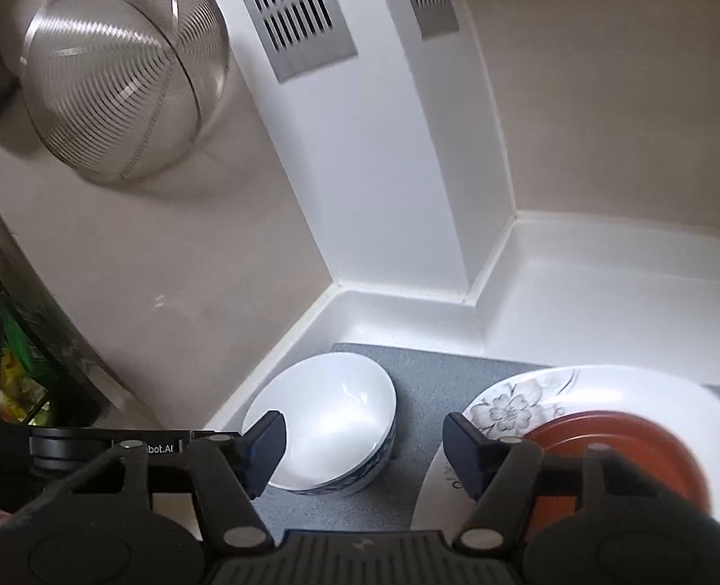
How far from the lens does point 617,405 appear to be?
0.228 metres

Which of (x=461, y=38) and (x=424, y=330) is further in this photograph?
(x=424, y=330)

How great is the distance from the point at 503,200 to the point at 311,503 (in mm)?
333

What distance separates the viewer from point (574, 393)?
0.250 metres

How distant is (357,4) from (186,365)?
294mm

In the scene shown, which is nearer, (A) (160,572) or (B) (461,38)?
(A) (160,572)

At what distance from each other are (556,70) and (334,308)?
323 mm

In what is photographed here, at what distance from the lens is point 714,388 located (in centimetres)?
22.0

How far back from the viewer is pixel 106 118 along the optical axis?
19.8cm

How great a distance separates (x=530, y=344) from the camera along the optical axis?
34.2 centimetres

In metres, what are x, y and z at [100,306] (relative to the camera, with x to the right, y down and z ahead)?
(-0.178, 0.006, 0.237)

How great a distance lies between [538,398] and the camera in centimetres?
26.0

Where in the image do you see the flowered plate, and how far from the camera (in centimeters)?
[595, 389], 24.3 centimeters

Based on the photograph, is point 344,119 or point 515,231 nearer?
point 344,119

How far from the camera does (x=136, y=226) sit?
252 mm

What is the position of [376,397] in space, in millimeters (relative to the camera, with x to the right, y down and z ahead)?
(12, 76, 289)

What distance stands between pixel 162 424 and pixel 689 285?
20.12 inches

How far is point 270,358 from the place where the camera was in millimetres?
362
